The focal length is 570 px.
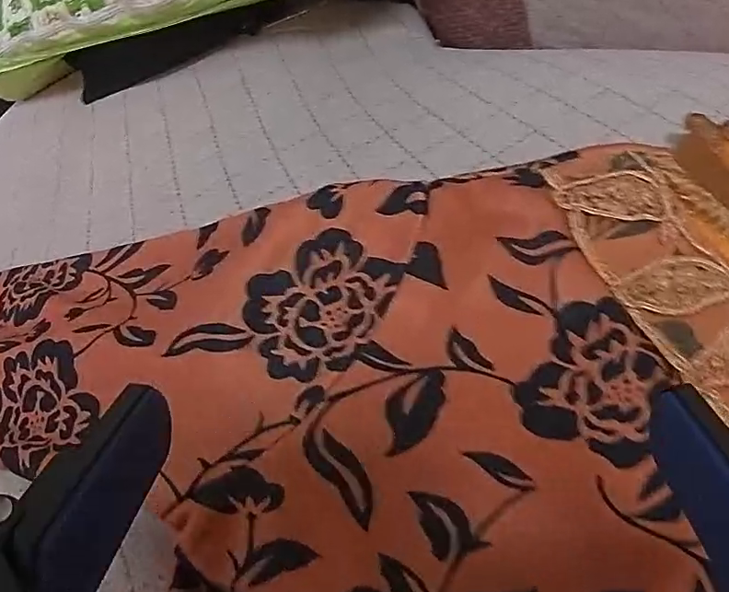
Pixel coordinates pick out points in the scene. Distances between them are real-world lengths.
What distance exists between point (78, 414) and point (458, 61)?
0.351 m

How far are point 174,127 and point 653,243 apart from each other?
1.152ft

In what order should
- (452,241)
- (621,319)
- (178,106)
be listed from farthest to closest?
1. (178,106)
2. (452,241)
3. (621,319)

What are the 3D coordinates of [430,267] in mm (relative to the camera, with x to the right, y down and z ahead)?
(27, -12, 232)

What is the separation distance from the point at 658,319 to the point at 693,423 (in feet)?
0.383

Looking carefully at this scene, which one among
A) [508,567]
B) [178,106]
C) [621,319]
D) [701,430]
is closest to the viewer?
[701,430]

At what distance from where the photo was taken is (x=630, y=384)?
7.13 inches

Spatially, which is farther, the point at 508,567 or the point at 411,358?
the point at 411,358

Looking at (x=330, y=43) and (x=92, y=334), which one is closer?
(x=92, y=334)

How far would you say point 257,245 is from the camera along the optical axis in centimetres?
26.9

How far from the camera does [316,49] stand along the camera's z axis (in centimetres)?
45.5

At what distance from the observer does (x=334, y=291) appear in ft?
0.775

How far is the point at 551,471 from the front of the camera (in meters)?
0.165

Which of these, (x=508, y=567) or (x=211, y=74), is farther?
(x=211, y=74)

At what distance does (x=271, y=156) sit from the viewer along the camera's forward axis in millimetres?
355

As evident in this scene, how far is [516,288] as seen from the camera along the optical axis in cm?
21.7

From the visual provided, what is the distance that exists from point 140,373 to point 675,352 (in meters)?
0.210

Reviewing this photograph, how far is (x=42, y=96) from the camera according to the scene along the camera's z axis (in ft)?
1.876

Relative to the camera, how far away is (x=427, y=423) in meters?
0.186

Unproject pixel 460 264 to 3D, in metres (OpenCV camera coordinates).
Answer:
(0.039, -0.012, 0.229)

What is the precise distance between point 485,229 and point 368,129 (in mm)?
149

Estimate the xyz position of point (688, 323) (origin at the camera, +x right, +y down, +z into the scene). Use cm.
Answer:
(12.2, 1.3, 19.2)

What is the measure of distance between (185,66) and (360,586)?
1.577 feet
